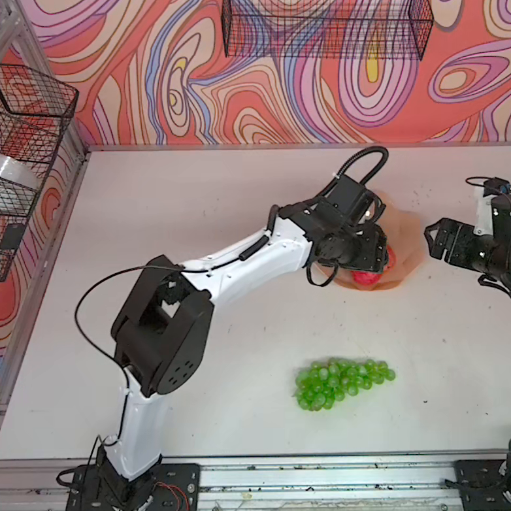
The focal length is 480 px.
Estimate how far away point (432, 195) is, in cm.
114.5
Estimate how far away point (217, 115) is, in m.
1.205
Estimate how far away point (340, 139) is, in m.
1.277
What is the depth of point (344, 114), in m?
1.215
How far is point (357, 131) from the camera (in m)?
1.261
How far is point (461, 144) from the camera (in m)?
1.291
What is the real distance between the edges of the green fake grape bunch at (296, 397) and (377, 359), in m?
0.156
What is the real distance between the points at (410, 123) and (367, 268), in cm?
58.0
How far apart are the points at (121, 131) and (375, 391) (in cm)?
87.0
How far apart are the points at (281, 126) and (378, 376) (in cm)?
65.8
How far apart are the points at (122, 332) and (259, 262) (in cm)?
17.1
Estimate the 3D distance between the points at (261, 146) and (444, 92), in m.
0.483
